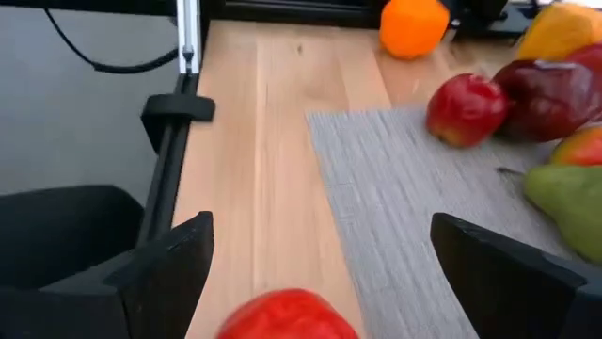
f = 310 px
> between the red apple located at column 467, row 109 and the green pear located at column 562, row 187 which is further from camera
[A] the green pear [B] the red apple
[B]
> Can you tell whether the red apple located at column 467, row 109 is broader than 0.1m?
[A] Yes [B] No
[B]
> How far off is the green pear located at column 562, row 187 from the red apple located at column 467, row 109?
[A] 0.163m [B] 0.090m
[B]
